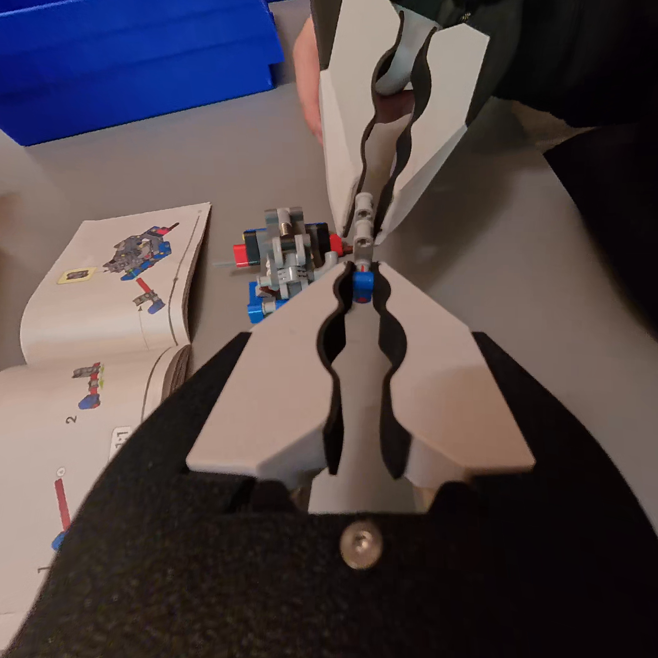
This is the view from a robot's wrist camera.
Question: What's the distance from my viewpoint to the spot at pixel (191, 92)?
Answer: The depth of the spot at pixel (191, 92) is 36 centimetres.

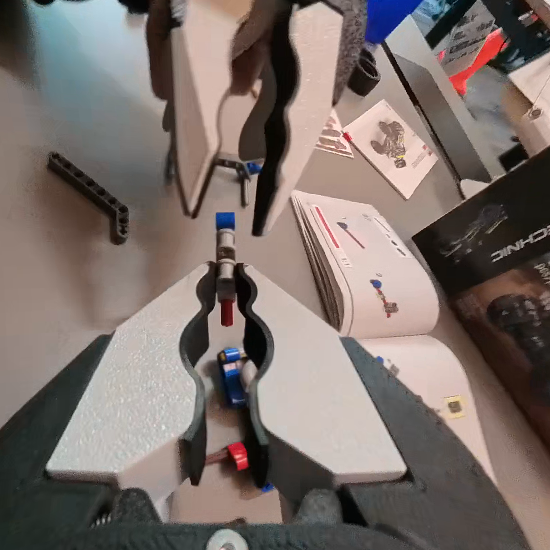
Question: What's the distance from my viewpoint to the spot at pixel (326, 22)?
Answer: The depth of the spot at pixel (326, 22) is 17 centimetres.

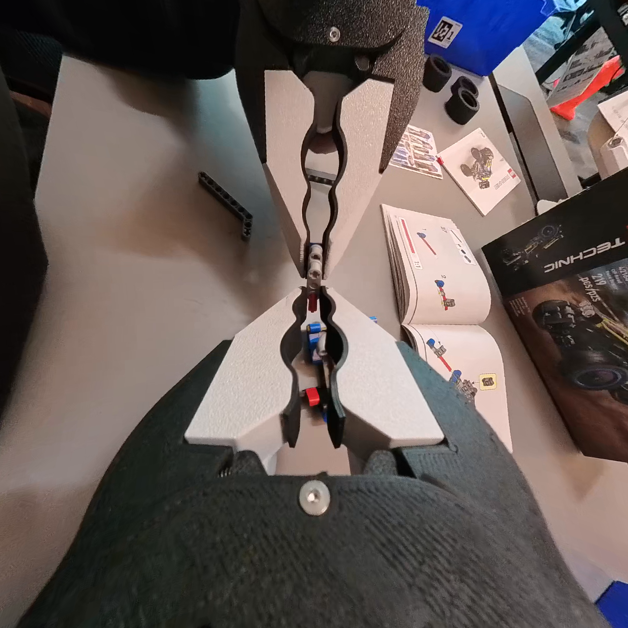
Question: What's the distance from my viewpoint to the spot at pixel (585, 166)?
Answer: The depth of the spot at pixel (585, 166) is 221 centimetres.

